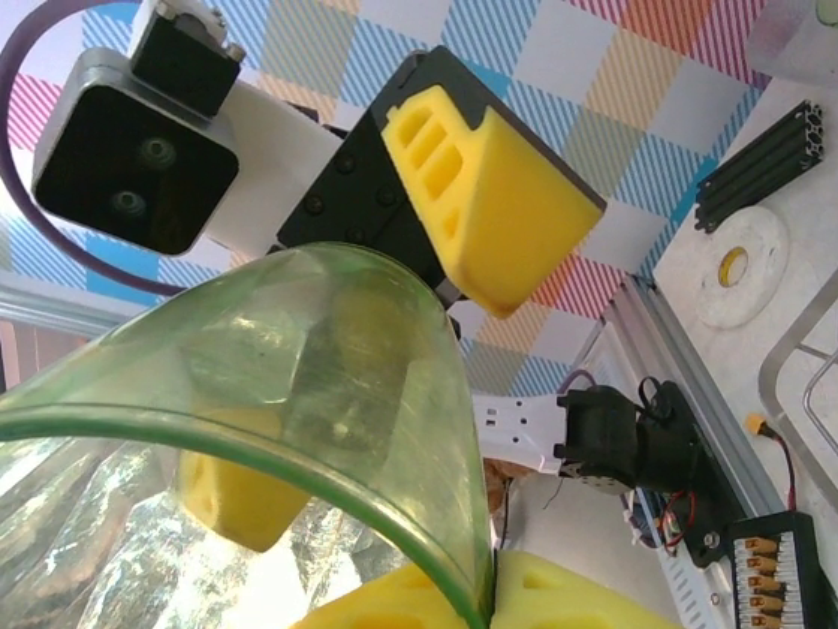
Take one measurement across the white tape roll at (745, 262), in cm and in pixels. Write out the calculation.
Physical size ≈ 12.0 cm
Opposite edges: (730, 327), (759, 207)
Size in pixels = √((759 − 730)² + (327 − 207)²) = 123 px
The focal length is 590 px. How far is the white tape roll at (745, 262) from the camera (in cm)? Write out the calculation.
Distance = focal length × physical size ÷ size in pixels = 590 × 12.0 ÷ 123 = 57.6 cm
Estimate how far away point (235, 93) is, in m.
0.163
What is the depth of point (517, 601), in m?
0.073
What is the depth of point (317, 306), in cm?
9.6
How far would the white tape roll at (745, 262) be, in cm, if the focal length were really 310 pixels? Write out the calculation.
Distance = focal length × physical size ÷ size in pixels = 310 × 12.0 ÷ 123 = 30.2 cm
